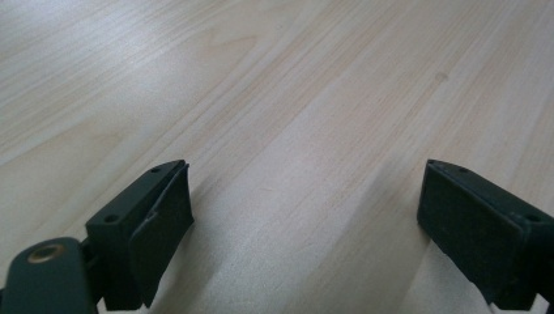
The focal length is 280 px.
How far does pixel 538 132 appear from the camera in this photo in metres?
0.122

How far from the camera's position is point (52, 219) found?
10.7cm

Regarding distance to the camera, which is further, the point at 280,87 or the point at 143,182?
the point at 280,87

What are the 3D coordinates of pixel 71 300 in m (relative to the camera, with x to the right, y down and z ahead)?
(-0.034, 0.023, 0.046)

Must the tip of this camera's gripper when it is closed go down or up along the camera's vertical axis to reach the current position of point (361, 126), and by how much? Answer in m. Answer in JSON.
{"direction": "up", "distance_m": 0.021}

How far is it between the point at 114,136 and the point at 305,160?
0.274ft

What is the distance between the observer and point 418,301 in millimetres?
92

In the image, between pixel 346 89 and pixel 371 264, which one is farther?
pixel 346 89

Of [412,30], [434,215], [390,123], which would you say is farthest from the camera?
[412,30]

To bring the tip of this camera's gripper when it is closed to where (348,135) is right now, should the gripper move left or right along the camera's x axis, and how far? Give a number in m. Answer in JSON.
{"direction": "right", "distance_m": 0.021}

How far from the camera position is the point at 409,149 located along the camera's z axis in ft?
0.388

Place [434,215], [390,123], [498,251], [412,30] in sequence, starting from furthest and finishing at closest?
[412,30]
[390,123]
[434,215]
[498,251]

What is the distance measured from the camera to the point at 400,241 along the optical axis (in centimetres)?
10.1

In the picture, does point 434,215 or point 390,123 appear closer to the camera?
point 434,215

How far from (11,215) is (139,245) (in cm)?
8.4

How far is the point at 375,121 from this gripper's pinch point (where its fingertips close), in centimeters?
4.3

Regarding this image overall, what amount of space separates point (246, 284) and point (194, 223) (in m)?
0.029

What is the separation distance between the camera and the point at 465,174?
0.260 ft

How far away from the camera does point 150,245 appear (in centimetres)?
6.7

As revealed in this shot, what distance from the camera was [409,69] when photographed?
140 millimetres

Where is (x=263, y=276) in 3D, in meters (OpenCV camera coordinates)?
(-0.005, 0.040, 0.096)

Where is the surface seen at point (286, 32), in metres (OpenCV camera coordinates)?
(0.005, -0.067, 0.151)

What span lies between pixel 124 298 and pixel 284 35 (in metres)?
0.134

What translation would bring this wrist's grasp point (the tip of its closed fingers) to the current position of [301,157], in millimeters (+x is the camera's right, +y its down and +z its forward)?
(0, -7, 3)

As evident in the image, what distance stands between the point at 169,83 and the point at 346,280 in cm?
11.5

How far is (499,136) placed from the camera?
12.2cm

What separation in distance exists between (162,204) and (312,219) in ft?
0.178
